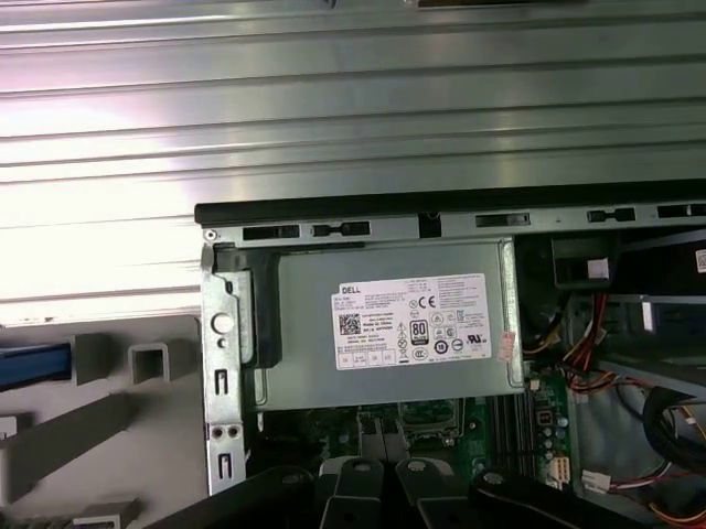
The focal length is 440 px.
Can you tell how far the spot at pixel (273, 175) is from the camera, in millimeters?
379 mm
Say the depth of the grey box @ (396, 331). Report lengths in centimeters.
21.7 cm
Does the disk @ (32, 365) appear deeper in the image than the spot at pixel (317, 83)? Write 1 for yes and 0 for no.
0
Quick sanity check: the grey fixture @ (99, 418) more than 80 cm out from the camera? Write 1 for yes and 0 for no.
0
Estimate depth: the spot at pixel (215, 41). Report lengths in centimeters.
38.5 cm
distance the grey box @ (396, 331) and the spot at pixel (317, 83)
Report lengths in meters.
0.264 m
